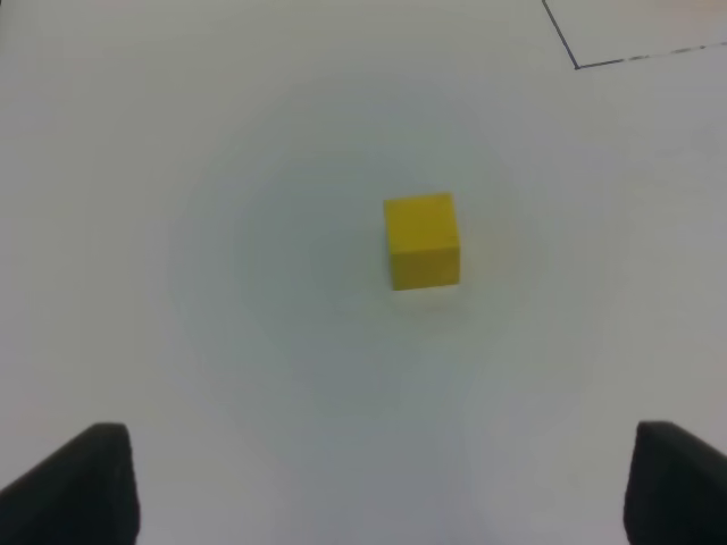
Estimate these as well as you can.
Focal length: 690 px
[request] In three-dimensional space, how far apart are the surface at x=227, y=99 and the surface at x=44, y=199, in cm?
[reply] Around 15.0 cm
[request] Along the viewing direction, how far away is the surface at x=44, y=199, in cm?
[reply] Around 48.5 cm
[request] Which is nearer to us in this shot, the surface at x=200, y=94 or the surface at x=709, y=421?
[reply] The surface at x=709, y=421
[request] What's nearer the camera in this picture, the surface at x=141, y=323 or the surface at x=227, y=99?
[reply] The surface at x=141, y=323
